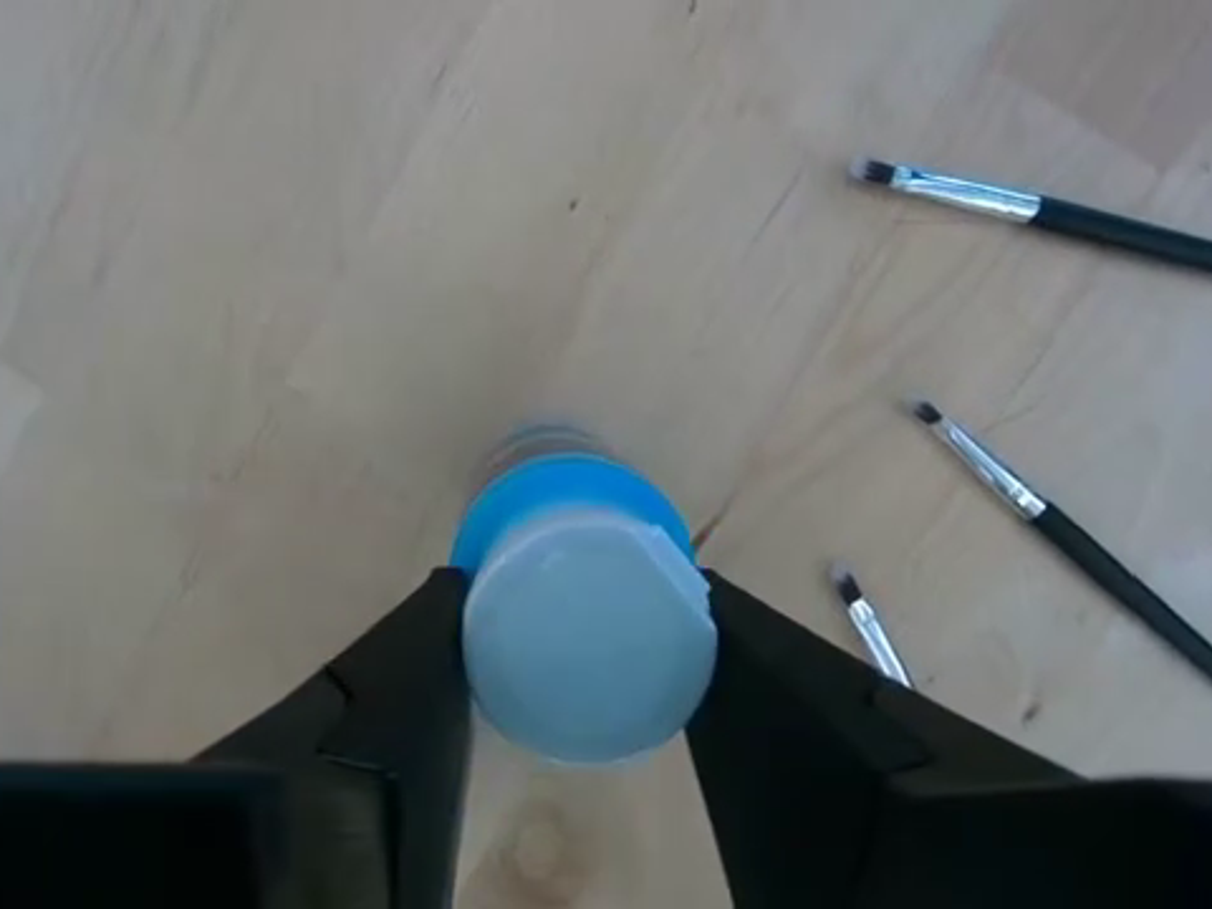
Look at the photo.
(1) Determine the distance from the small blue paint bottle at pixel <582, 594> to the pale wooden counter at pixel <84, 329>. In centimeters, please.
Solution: 14.6 cm
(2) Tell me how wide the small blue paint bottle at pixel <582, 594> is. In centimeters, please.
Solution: 2.7 cm
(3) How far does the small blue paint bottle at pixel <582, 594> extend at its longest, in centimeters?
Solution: 3.9 cm
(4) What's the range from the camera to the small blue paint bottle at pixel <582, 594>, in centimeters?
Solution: 8.7 cm
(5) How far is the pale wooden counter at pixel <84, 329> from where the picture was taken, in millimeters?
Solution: 182 mm
